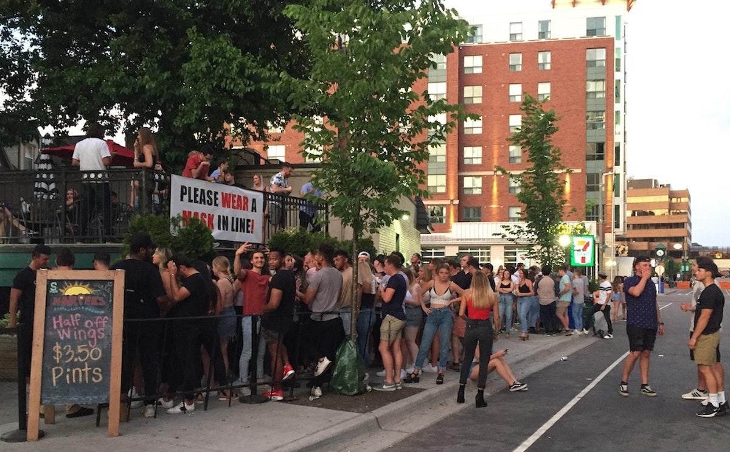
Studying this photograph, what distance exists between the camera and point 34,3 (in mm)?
16859

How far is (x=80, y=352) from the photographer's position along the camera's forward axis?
6.76m

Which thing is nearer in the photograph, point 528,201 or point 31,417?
point 31,417

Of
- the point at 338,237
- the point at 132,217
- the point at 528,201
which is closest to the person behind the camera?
the point at 132,217

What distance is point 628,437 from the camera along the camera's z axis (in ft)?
25.0

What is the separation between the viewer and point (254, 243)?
13242 mm

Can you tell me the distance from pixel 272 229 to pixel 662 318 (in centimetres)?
2158

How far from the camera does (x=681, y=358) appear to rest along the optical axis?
15078mm

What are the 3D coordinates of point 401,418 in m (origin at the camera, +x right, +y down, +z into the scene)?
(0.46, 2.39, 8.54)

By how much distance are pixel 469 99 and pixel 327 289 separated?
188ft

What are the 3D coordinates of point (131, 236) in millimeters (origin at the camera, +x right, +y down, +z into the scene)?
(-3362, 157, 9891)

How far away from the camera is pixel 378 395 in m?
9.45

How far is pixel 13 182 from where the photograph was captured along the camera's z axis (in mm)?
11523

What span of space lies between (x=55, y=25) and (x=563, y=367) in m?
14.9

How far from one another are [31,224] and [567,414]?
9.02 metres

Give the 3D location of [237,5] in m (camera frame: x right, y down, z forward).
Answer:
(-3.22, -5.58, 17.38)

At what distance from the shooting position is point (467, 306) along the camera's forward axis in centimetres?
952

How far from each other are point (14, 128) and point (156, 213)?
8.98 metres

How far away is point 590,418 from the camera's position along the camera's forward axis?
8.66m

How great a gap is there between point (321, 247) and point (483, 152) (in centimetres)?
5570

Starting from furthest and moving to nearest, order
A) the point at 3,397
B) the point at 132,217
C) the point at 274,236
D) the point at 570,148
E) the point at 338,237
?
the point at 570,148 > the point at 338,237 > the point at 274,236 > the point at 132,217 > the point at 3,397

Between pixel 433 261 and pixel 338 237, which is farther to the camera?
pixel 338 237

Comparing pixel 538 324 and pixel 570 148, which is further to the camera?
pixel 570 148
